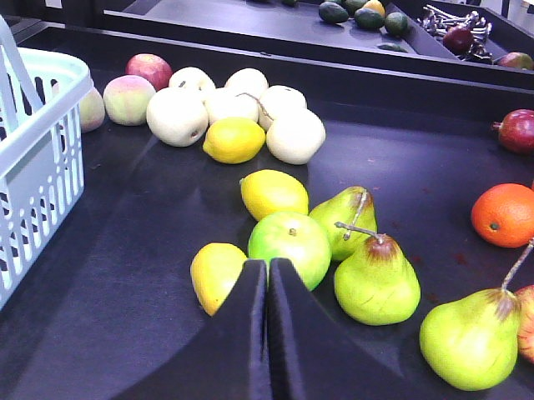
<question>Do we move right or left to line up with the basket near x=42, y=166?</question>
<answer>left</answer>
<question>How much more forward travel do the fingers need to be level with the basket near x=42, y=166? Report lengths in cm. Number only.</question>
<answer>25.0</answer>
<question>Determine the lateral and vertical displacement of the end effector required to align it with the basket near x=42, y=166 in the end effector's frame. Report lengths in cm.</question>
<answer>left: 19.4; down: 4.4</answer>
